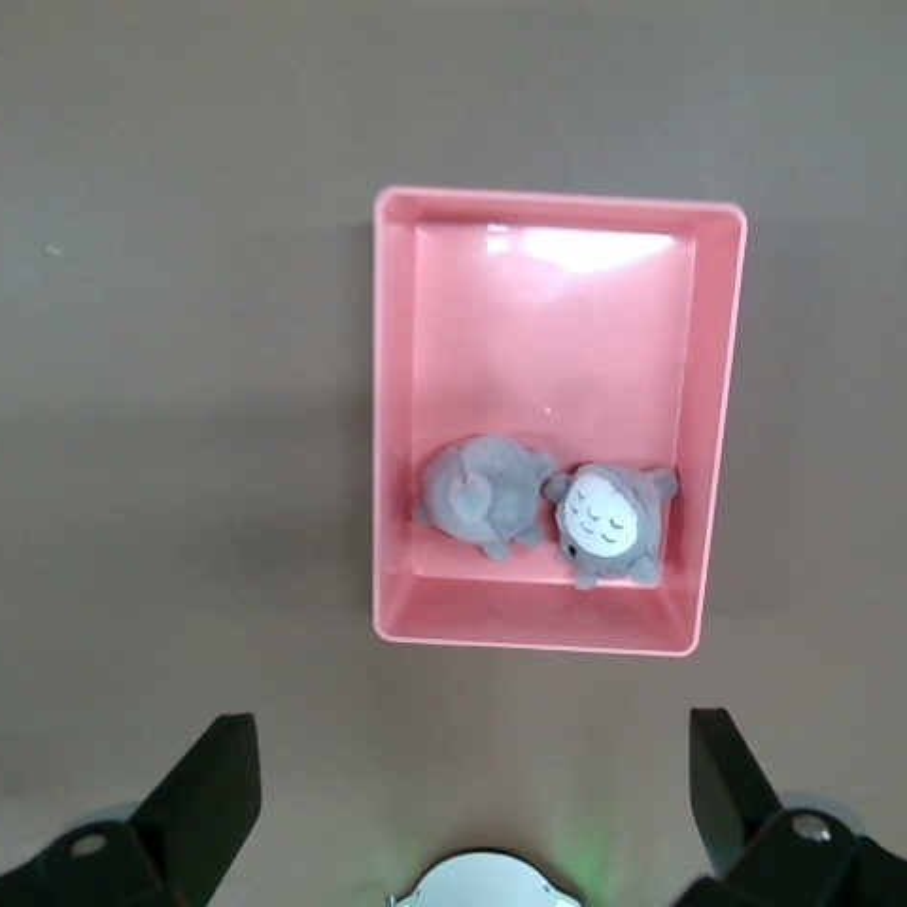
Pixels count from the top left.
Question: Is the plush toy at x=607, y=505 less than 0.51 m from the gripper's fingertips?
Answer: yes

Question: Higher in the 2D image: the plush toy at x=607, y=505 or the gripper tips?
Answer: the plush toy at x=607, y=505

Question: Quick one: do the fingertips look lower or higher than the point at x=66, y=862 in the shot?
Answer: higher

